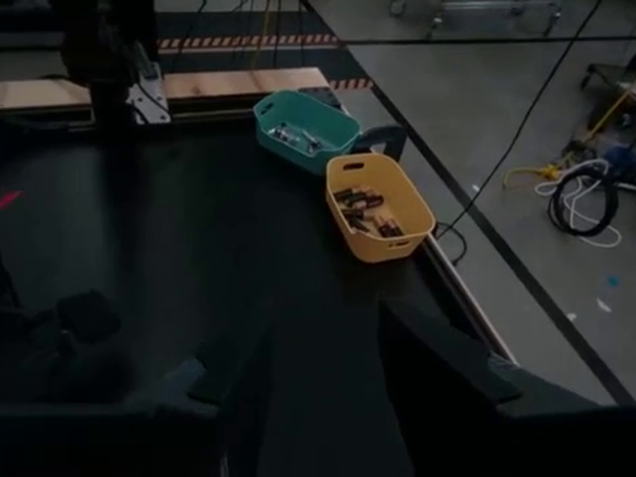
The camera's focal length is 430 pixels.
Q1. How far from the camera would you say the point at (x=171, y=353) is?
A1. Its depth is about 42.7 cm.

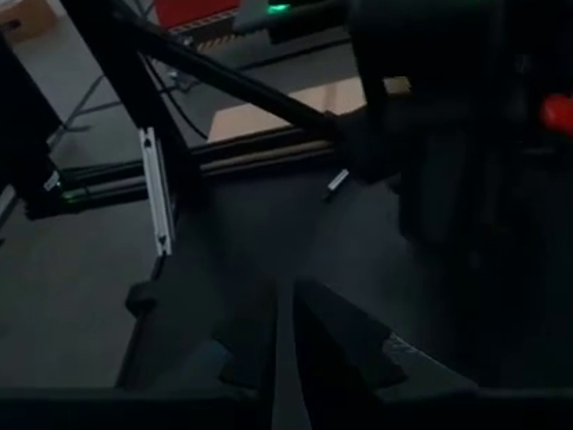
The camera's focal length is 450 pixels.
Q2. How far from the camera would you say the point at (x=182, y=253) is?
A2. Its depth is about 50.9 cm.

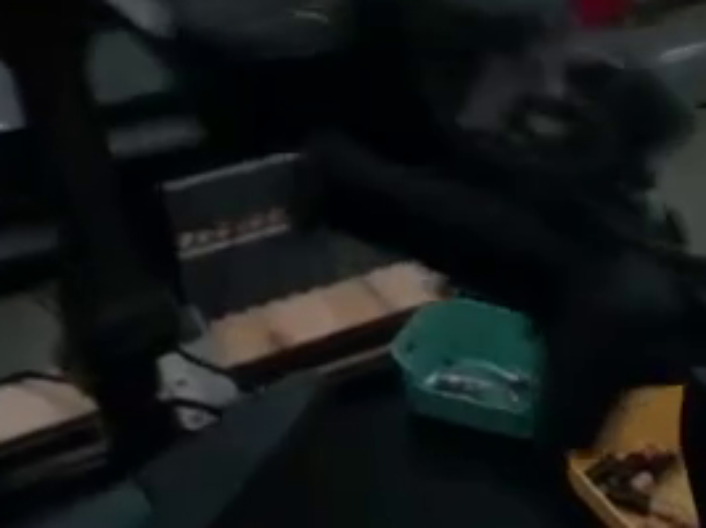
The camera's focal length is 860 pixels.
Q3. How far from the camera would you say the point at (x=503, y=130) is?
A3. Its depth is about 30.2 cm.

